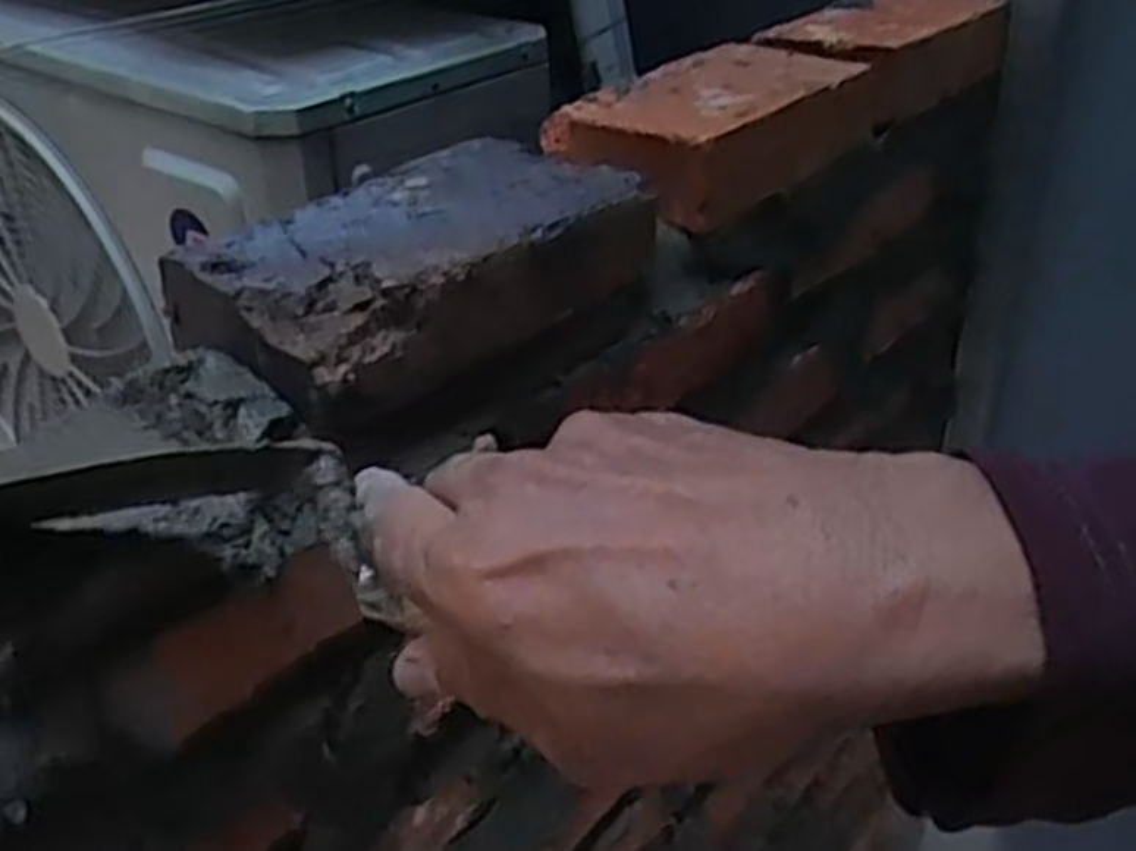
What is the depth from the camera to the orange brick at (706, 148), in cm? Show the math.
Opposite edges: (541, 146), (870, 68)
True span parallel to the image plane ≈ 18.0 cm
Span in pixels = √((870 − 541)² + (146 − 68)²) = 338 px
Focal length ≈ 1170 px
Distance = focal length × true span / span in pixels = 1170 × 18.0 / 338 = 62.3 cm
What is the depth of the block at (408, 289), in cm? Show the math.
Opposite edges: (174, 344), (637, 176)
True span parallel to the image plane ≈ 19.9 cm
Span in pixels = √((637 − 174)² + (344 − 176)²) = 493 px
Distance = focal length × true span / span in pixels = 1170 × 19.9 / 493 = 47.2 cm
